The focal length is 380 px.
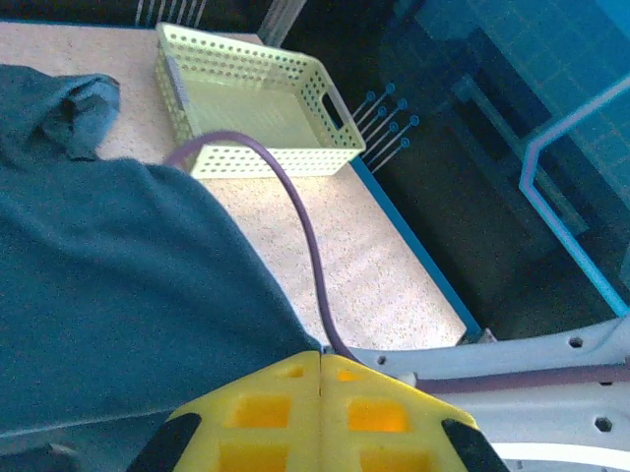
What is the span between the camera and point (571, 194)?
55.5cm

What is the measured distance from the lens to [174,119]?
1.689ft

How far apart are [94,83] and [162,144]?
0.10 m

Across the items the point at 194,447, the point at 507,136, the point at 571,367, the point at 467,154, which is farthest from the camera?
the point at 467,154

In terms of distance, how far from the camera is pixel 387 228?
0.69m

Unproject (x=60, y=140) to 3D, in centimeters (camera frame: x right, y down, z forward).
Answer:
(-29.3, -11.0, 43.7)

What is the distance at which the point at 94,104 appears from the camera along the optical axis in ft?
1.51

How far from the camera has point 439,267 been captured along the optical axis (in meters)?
0.73

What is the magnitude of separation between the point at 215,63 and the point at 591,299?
68.7cm

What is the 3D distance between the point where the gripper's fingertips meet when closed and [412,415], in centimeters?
3.2

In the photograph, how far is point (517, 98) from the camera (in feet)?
1.84

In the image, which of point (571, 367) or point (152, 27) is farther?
point (152, 27)

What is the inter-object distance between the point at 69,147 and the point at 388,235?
1.620ft

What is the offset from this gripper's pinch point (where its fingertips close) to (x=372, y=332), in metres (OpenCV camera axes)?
(0.083, 0.108, 0.465)

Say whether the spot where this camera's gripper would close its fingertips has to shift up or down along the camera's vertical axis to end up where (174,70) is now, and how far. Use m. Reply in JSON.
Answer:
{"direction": "up", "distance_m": 0.243}

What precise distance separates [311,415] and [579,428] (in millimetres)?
147

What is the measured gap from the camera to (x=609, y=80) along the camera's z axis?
0.49 metres

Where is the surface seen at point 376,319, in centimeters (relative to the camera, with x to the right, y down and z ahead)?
(9.2, 12.6, 57.5)

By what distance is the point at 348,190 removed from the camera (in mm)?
687

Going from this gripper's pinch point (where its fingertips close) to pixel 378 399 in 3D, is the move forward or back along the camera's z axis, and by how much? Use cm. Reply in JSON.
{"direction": "back", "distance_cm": 2.3}

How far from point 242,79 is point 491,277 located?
55.3cm

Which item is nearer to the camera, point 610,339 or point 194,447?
point 194,447

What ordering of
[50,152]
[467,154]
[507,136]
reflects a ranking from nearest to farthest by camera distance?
[50,152], [507,136], [467,154]

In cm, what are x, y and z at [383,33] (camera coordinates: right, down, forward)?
(11.9, -35.0, 66.0)

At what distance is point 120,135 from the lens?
49.1 centimetres

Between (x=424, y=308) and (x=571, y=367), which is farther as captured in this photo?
(x=424, y=308)

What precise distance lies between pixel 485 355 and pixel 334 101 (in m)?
0.56
